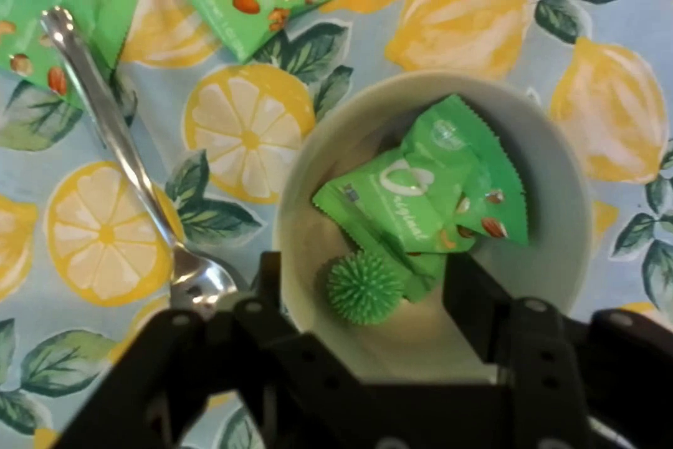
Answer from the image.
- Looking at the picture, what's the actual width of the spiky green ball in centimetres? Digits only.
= 4.0
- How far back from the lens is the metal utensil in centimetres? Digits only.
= 24.5
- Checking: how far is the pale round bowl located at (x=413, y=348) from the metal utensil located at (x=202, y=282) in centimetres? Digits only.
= 11.8
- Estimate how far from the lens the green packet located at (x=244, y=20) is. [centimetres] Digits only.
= 23.5
